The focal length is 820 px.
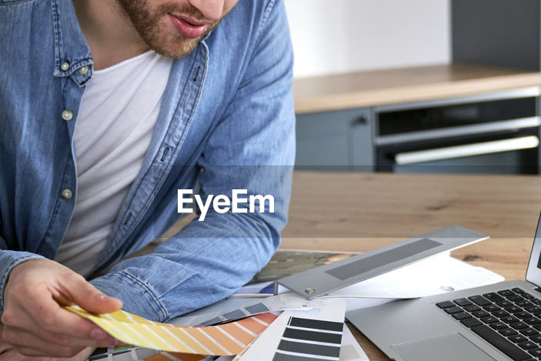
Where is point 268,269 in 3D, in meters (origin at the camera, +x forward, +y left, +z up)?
(1.31, 0.00, -0.14)

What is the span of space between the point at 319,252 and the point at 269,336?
1.43 ft

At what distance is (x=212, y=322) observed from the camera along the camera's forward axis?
1.05 metres

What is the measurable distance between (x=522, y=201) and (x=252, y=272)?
63 cm

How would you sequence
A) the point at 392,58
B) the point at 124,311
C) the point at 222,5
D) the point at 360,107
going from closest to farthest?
the point at 124,311, the point at 222,5, the point at 360,107, the point at 392,58

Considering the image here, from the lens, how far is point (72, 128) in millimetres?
1362

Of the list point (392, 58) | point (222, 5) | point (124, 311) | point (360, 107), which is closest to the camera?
point (124, 311)

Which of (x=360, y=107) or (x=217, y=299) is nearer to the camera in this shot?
(x=217, y=299)

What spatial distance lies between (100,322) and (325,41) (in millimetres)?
2710

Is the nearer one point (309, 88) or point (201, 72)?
point (201, 72)

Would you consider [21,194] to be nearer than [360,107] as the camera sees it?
Yes

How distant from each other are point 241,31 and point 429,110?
5.59ft

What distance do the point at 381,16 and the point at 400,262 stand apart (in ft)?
8.22

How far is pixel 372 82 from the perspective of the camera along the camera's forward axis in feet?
10.3

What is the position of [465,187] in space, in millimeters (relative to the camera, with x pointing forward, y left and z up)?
(1731, -414, -15)

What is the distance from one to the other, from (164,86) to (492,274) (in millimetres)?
670

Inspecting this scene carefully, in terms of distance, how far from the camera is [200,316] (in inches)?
43.8

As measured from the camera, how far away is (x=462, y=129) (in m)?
3.05

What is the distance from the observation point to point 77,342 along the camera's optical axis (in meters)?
0.89

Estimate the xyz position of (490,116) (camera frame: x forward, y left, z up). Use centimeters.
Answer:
(316, -86, 25)

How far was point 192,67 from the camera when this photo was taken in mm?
1462

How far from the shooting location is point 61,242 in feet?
4.92

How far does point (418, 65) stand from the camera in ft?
11.7
